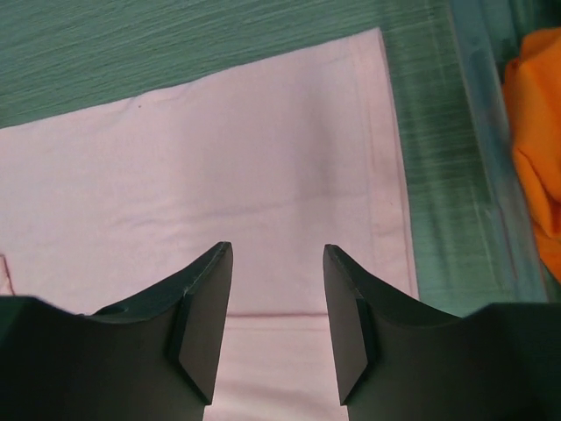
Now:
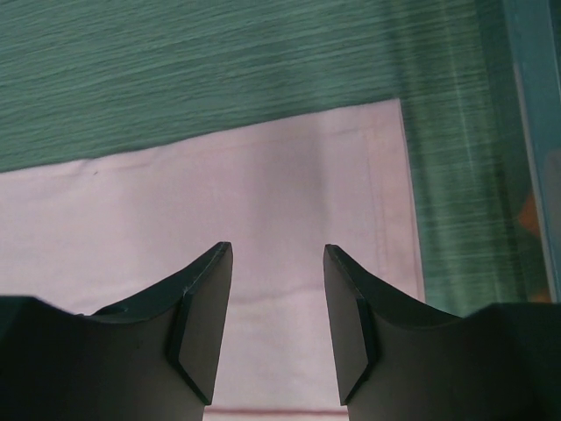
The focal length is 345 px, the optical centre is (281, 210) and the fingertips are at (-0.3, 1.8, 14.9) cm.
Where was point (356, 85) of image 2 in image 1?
[346, 23]
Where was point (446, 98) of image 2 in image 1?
[420, 27]
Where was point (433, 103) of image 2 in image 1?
[409, 32]
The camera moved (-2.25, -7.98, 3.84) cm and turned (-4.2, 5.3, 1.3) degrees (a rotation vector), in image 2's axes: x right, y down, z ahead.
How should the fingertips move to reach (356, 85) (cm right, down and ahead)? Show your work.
Match in image 1: (346, 23)
Lens distortion: small
Without the rotation = (346, 23) rotated by (4.2, -5.3, -1.3) degrees = (311, -10)
Parallax in y = -10 − 85 = -95 px
Pixels from centre = -10 − 210 = -220 px
Depth = (focal length × move down − pixels from centre × move ahead) / parallax = (345 × (-7.98) − (-220) × 3.84) / (-95) = (-2753.1 − (-844.8)) / (-95) = -1908.3 / (-95) = 20.1 cm
Right of the camera = (x − centre x) × depth / focal length = (356 − 281) × 20.1 / 345 = 4.4 cm
Down from the camera = (y − centre y) × depth / focal length = (85 − 210) × 20.1 / 345 = -7.3 cm
Offset = (right, down, depth) − fingertips = (4.4, -7.3, 20.1) − (-0.3, 1.8, 14.9) = (4.7, -9.1, 5.2) cm
Between the fingers? no
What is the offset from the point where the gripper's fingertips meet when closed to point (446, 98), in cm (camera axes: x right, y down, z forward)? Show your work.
Match in image 1: (420, 27)
Lens distortion: small
Without the rotation = (420, 27) rotated by (4.2, -5.3, -1.3) degrees = (385, -3)
Parallax in y = -3 − 98 = -101 px
Pixels from centre = -3 − 210 = -213 px
Depth = (focal length × move down − pixels from centre × move ahead) / parallax = (345 × (-7.98) − (-213) × 3.84) / (-101) = (-2753.1 − (-817.92)) / (-101) = -1935.18 / (-101) = 19.2 cm
Right of the camera = (x − centre x) × depth / focal length = (446 − 281) × 19.2 / 345 = 9.2 cm
Down from the camera = (y − centre y) × depth / focal length = (98 − 210) × 19.2 / 345 = -6.2 cm
Offset = (right, down, depth) − fingertips = (9.2, -6.2, 19.2) − (-0.3, 1.8, 14.9) = (9.5, -8.0, 4.3) cm
Between the fingers? no
